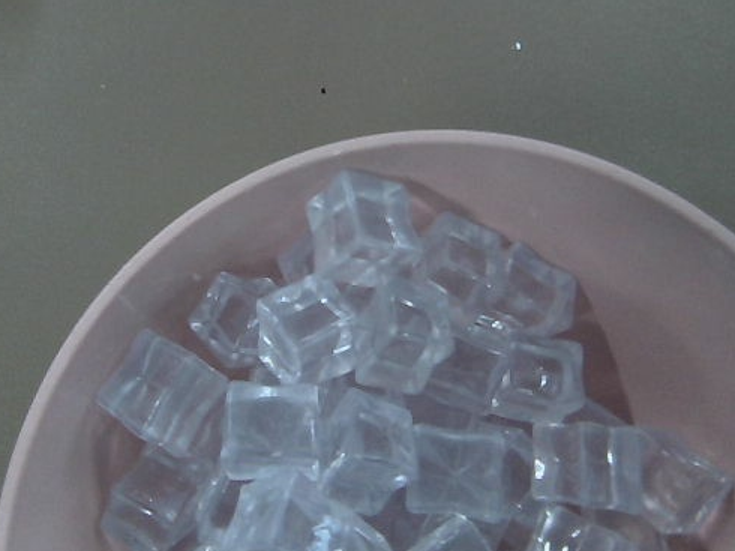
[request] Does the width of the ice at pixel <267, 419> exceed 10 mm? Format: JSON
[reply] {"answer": true}
